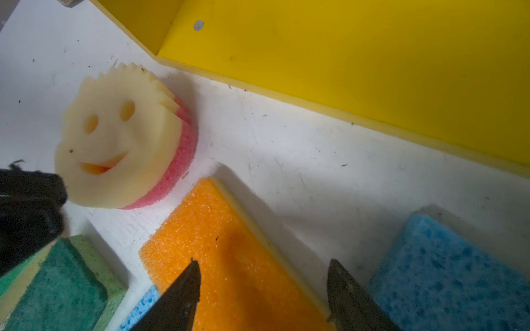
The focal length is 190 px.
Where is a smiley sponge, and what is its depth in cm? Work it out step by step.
Position in the image: (126, 149)
Endpoints: (112, 207), (143, 68)
Apparent span = sqrt((143 - 112)^2 + (207 - 68)^2) = 142 px
True span ≈ 9.5 cm
Distance from the camera = focal length * true span / apparent span = 190 * 9.5 / 142 = 12.7 cm
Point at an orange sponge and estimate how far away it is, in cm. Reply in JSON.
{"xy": [254, 294], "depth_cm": 10.3}
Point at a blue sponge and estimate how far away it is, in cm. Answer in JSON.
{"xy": [440, 286], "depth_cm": 8.9}
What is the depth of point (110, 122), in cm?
13.6
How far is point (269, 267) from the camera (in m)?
0.10
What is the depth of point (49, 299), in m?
0.14
